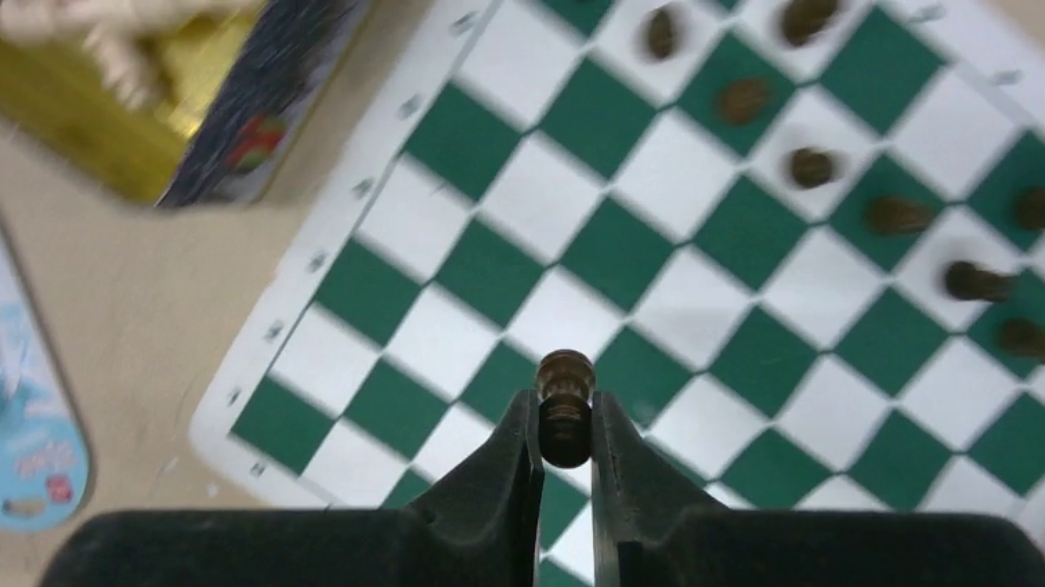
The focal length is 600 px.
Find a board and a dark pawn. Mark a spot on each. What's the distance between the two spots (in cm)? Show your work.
Board: at (552, 213), depth ≈ 23.7 cm
Dark pawn: at (975, 283), depth ≈ 22.3 cm
Difference in the image plane ≈ 16.1 cm
Depth difference = 23.7 - 22.3 = 1.4 cm
Total distance = sqrt(difference in the image plane^2 + depth difference^2) = sqrt(16.1^2 + 1.4^2) = 16.2 cm
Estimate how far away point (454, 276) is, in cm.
24.6
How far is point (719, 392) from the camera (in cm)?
25.1
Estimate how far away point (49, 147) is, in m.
0.193
